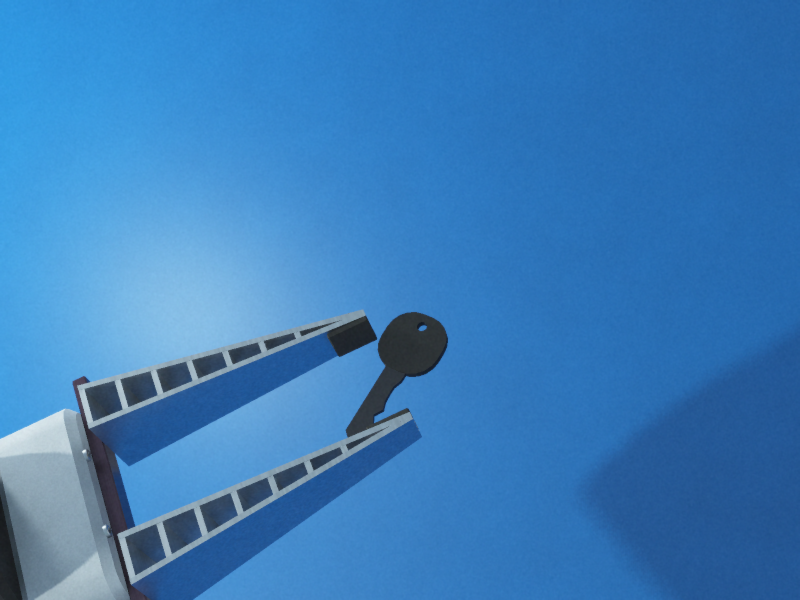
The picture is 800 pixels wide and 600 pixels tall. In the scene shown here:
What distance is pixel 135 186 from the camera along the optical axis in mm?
936

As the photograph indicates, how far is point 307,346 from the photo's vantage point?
0.48 meters

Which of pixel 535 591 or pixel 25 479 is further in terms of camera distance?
pixel 535 591

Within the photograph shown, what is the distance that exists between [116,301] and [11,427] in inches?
4.74

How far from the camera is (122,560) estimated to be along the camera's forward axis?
0.45m

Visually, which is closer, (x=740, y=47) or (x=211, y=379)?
(x=211, y=379)

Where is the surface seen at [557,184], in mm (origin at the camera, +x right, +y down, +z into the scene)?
(105, -77, 809)

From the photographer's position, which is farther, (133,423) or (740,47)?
(740,47)

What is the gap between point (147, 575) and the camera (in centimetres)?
42.8

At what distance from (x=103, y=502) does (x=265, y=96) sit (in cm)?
51.6

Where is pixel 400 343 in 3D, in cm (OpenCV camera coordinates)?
(0.0, 1.7, 47.3)

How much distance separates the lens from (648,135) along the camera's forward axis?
0.80 m

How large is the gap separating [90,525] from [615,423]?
38.1cm

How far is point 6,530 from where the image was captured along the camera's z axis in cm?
45.6

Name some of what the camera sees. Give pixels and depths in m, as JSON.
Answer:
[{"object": "key", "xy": [401, 361], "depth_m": 0.468}]

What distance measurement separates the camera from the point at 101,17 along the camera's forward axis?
1014 mm

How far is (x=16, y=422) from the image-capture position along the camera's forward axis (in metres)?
0.90

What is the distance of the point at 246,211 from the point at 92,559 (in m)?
0.48
